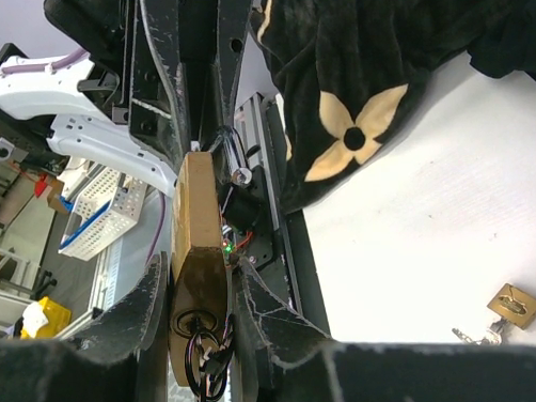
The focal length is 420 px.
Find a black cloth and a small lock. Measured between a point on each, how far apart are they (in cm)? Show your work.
Black cloth: pixel (353, 33), depth ≈ 46.3 cm
Small lock: pixel (520, 308), depth ≈ 33.1 cm
Offset in the image plane ≈ 29.1 cm
Depth offset = 46.3 - 33.1 = 13.2 cm
Straight-line distance = sqrt(offset in the image plane^2 + depth offset^2) = sqrt(29.1^2 + 13.2^2) = 32.0 cm
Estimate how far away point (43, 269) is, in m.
4.309
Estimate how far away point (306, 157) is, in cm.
56.1
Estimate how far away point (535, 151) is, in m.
0.387
